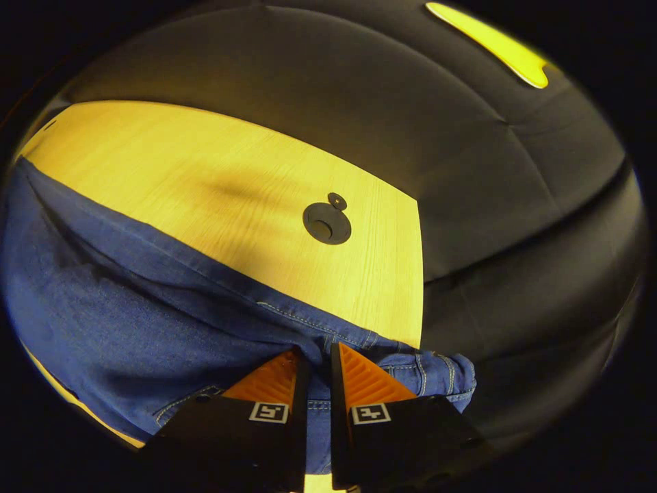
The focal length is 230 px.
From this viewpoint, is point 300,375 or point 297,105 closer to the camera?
point 300,375

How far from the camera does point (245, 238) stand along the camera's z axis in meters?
0.18

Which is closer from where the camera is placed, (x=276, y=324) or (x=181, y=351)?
(x=181, y=351)

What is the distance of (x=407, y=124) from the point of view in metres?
0.22

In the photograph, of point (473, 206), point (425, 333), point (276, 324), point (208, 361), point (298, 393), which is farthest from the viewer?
point (425, 333)

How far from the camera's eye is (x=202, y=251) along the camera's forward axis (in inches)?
6.16

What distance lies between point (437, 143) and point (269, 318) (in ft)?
0.97

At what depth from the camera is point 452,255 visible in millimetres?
425

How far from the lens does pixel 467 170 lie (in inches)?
10.04

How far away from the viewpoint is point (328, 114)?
0.770ft

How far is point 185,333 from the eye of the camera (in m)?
0.11

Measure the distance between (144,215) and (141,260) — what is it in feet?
0.19

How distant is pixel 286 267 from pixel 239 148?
0.638 ft

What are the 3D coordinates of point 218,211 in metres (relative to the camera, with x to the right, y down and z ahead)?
(-0.102, -0.037, 0.185)

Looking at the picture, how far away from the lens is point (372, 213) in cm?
27.5

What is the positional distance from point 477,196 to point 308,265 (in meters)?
0.30

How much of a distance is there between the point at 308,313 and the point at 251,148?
9.61 inches

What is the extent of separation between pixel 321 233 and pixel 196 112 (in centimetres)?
33.0

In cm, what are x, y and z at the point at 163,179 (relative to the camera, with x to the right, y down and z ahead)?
(-17.6, -8.4, 17.6)

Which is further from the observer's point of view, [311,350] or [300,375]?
[311,350]

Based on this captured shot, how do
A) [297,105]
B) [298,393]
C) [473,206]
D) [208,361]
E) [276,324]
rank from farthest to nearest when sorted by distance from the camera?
[473,206]
[297,105]
[276,324]
[208,361]
[298,393]

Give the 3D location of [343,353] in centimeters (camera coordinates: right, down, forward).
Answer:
(1.0, 7.6, 12.2)

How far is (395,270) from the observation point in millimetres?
238
